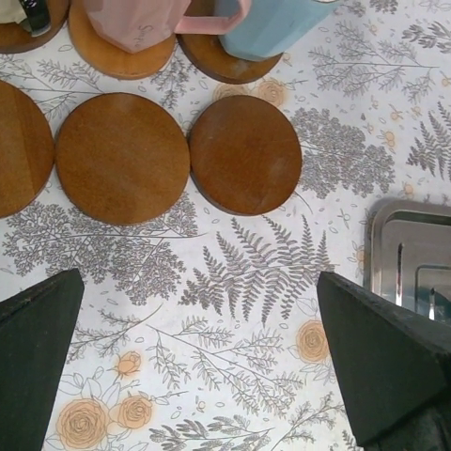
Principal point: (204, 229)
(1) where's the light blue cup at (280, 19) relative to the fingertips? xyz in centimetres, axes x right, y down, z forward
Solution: 5.6, -16.8, 13.5
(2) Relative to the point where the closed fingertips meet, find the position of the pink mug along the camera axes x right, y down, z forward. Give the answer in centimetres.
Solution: -4.7, -16.3, 13.1
